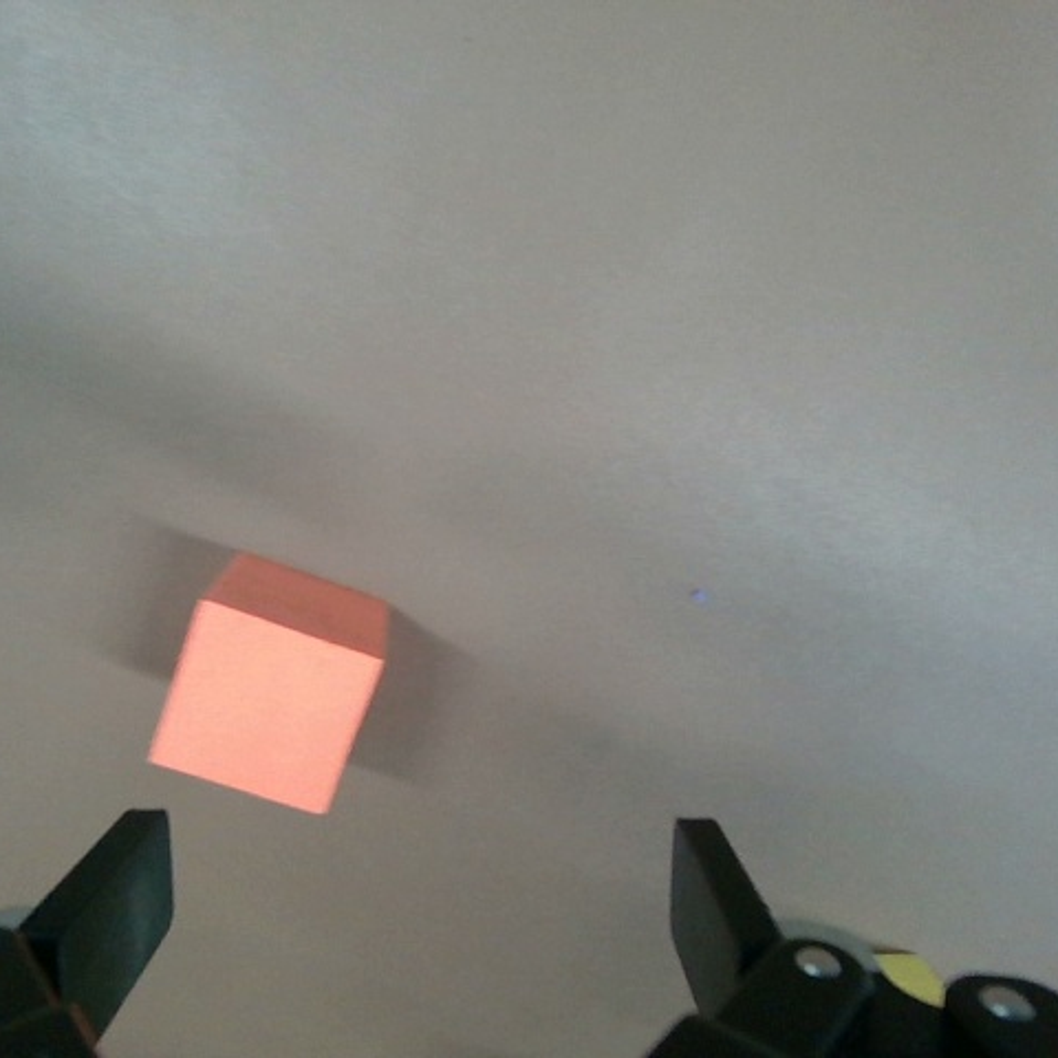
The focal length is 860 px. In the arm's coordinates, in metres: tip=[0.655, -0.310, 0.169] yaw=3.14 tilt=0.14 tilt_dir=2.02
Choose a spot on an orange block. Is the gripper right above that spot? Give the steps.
Orange block: at (267, 682)
Spot straight below the gripper: (423, 604)
Offset right in the picture ≈ -0.050 m
Offset up in the picture ≈ -0.006 m
Picture right, in the arm's axes = (cos(yaw), sin(yaw)) = (cos(3.14), sin(3.14)) = (-1.000, 0.002)
Picture up, in the arm's axes = (-sin(yaw), cos(yaw)) = (-0.002, -1.000)
Move = offset right × picture right + offset up × picture up = -0.050 × (-1.000, 0.002) + (-0.006) × (-0.002, -1.000) = (0.050, 0.006) m
Goal = tip + move = (0.655, -0.310) + (0.050, 0.006) = (0.705, -0.304) m
Distance to move = √(0.050² + 0.006²) = 0.050 m
Lined up (within 0.02 m)? 0.050 ≥ 0.02, so no
